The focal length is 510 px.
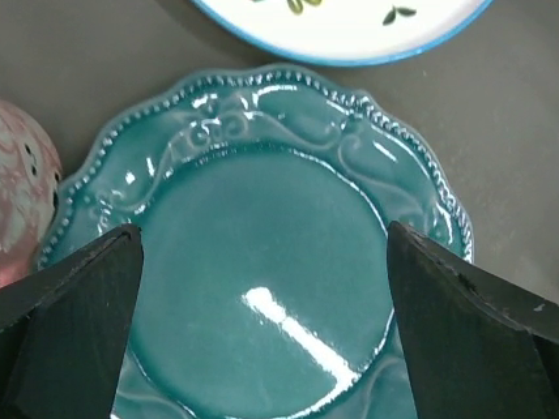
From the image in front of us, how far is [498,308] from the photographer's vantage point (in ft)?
0.29

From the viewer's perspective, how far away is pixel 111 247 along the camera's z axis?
12.3 centimetres

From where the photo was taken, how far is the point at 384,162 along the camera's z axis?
249 mm

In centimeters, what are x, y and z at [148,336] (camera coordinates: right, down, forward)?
(-6.2, 5.9, 24.2)

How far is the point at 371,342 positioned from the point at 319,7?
0.17 metres

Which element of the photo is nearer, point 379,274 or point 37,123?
point 37,123

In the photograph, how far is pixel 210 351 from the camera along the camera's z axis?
24.9 cm

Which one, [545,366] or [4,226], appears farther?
[4,226]

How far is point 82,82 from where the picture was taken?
0.24 metres

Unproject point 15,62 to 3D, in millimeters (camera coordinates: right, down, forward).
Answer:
(-126, -70, 232)

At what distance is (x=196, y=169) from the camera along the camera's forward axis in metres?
0.24

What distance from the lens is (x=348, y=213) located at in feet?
0.84

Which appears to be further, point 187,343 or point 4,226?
point 187,343

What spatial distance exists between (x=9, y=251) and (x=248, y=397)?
13.4 cm

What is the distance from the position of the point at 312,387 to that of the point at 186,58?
0.17 meters

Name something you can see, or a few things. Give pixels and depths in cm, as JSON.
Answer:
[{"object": "scalloped plate", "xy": [265, 289], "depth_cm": 25.3}]

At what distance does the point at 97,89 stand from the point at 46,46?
0.104ft

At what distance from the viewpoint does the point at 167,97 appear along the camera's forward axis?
8.86 inches
